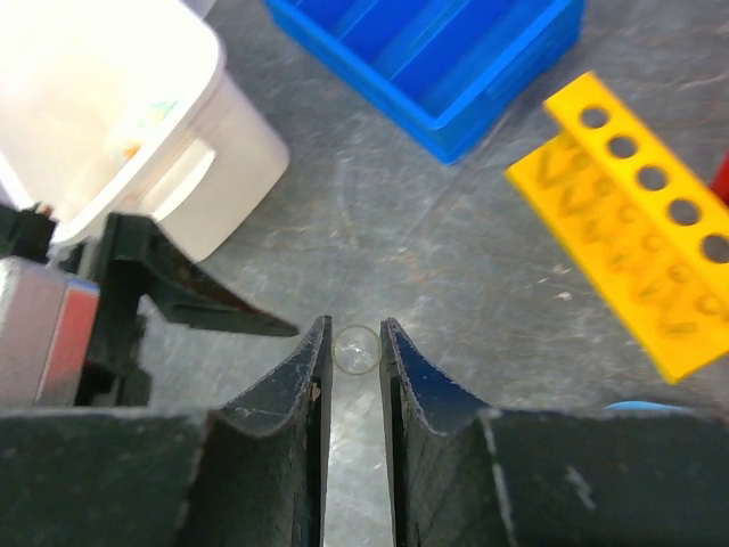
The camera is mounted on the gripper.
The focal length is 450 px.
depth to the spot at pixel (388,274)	45.9 centimeters
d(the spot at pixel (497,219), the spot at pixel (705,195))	16.9 centimeters
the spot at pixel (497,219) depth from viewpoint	43.5 centimeters
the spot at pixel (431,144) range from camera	45.3 centimeters
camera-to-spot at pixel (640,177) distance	40.1 centimeters
